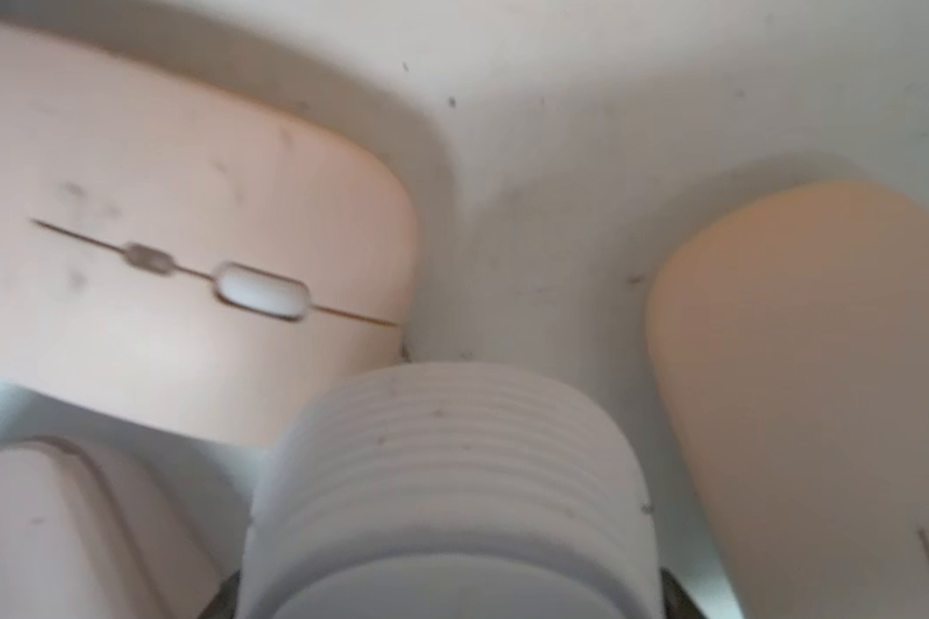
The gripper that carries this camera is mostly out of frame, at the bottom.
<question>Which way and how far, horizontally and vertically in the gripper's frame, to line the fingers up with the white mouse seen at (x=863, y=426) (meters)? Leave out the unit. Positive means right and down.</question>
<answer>0.066, -0.023</answer>
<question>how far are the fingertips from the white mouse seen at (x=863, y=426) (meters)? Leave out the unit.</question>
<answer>0.071</answer>
